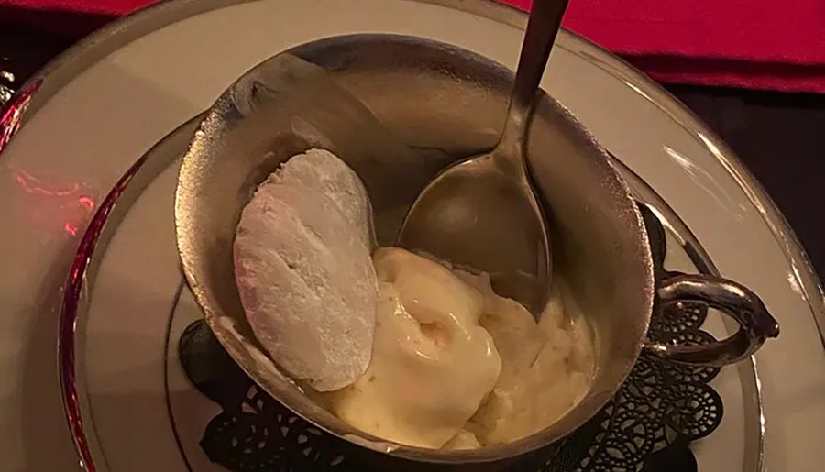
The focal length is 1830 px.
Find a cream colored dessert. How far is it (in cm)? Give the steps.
Position in the image: (421, 356)
Edges: (410, 444), (434, 262)
Apparent size = √((434 − 410)² + (444 − 262)²) = 184 px
Real size ≈ 4.2 cm
Depth = focal length × real size / apparent size = 1830 × 4.2 / 184 = 41.8 cm
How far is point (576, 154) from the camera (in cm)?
42.9
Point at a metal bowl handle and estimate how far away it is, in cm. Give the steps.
Position in the image: (728, 305)
Edges: (655, 308), (778, 330)
Apparent size = √((778 − 655)² + (330 − 308)²) = 125 px
Real size ≈ 2.7 cm
Depth = focal length × real size / apparent size = 1830 × 2.7 / 125 = 39.5 cm
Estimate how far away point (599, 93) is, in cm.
51.5
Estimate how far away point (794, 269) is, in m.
0.494
